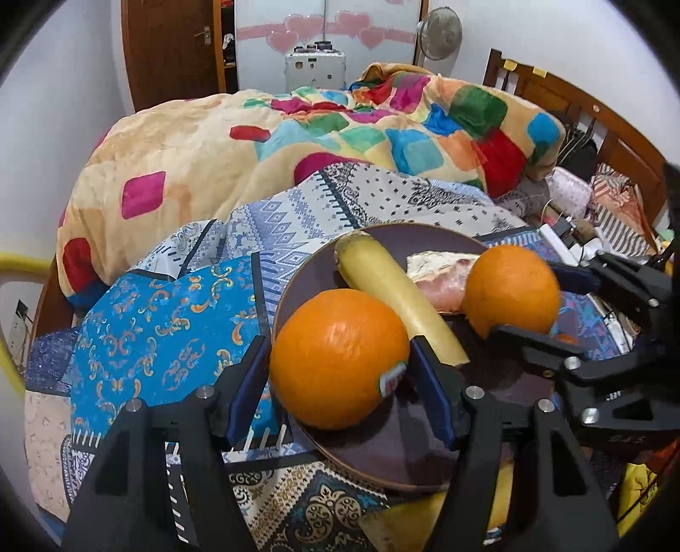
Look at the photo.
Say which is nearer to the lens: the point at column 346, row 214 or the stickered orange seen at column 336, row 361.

The stickered orange seen at column 336, row 361.

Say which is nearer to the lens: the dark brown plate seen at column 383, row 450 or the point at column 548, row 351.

The point at column 548, row 351.

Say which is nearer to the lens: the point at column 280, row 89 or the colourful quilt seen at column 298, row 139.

The colourful quilt seen at column 298, row 139.

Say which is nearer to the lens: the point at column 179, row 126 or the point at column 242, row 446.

The point at column 242, row 446.

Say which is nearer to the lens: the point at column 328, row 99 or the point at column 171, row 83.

The point at column 328, row 99.

